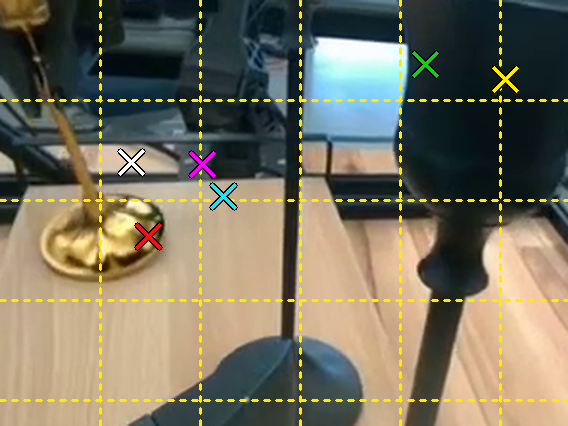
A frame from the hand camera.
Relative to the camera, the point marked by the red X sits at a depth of 38.1 centimetres.
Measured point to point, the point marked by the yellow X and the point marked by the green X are 1.1 centimetres apart.
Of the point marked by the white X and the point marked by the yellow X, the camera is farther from the point marked by the white X.
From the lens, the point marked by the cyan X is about 43.5 centimetres away.
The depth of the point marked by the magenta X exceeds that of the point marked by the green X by 66.1 centimetres.
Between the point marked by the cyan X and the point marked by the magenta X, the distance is 31.0 centimetres.
